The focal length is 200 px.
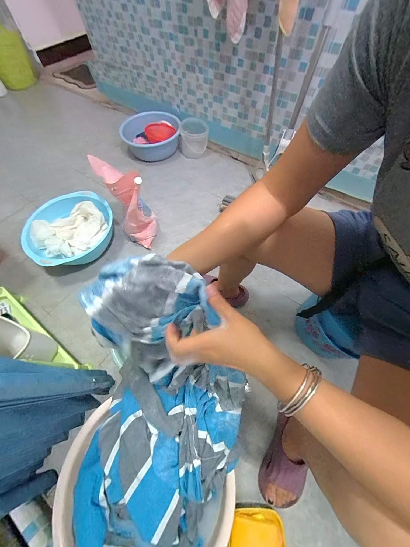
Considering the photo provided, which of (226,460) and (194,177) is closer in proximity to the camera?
(226,460)

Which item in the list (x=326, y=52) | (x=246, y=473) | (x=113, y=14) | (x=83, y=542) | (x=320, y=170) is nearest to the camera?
(x=320, y=170)

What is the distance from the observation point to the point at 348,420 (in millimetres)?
199

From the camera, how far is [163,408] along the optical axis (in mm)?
432

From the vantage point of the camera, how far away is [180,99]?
1.116m

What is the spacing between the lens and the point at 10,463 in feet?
1.397

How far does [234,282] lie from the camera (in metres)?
0.766

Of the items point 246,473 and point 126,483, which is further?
point 246,473

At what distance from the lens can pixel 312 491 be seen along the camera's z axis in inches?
20.90

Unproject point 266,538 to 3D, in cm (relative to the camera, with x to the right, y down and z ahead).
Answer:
(14.4, 61.8, 47.2)

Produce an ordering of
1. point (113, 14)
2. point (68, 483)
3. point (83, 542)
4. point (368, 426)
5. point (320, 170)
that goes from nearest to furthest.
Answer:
1. point (368, 426)
2. point (320, 170)
3. point (83, 542)
4. point (68, 483)
5. point (113, 14)

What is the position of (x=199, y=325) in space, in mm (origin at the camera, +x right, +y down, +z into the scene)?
(-7, 69, 267)

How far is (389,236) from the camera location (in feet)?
0.848

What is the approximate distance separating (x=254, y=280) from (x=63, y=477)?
77.8cm

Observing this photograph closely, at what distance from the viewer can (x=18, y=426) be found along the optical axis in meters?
0.380

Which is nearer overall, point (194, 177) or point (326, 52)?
point (326, 52)

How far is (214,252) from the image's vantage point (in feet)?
1.030

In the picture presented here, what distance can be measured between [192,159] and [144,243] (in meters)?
0.670

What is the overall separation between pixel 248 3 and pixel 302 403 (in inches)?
42.97

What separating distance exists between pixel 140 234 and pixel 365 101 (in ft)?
2.657

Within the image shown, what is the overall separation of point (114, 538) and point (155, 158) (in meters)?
1.415

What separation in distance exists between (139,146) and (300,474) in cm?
146.9

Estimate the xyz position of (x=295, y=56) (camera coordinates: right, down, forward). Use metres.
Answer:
(0.327, -0.781, 0.728)
